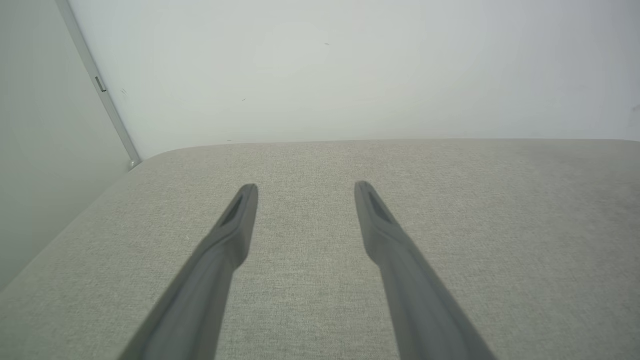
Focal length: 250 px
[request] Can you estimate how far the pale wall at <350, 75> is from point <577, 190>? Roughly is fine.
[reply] The distance from point <577, 190> to the pale wall at <350, 75> is 0.46 meters.
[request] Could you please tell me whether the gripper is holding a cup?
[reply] No, it isn't.
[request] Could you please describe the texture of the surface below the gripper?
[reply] It has a fine, speckled texture that looks like woven fabric.
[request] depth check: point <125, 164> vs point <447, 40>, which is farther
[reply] Comparing how far point <125, 164> and point <447, 40> are from the camera, the farther is point <125, 164>.
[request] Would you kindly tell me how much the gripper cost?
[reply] I'm sorry, but the gripper's price can't be told from this photo.
